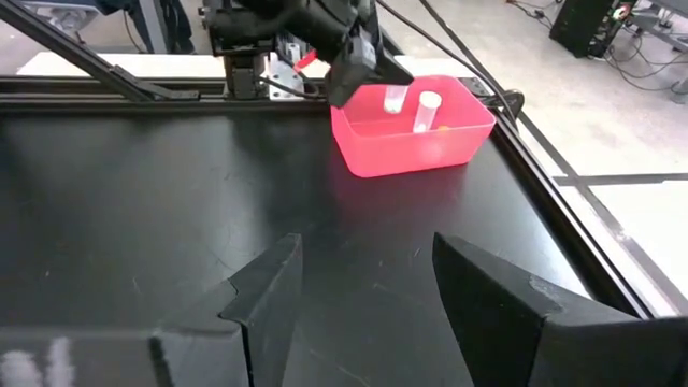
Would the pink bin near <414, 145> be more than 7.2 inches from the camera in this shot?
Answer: yes
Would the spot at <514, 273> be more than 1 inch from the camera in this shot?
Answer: yes
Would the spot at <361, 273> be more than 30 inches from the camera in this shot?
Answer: no
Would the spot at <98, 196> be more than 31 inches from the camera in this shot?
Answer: no
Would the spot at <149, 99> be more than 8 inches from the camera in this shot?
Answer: yes
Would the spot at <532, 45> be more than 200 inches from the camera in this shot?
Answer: no
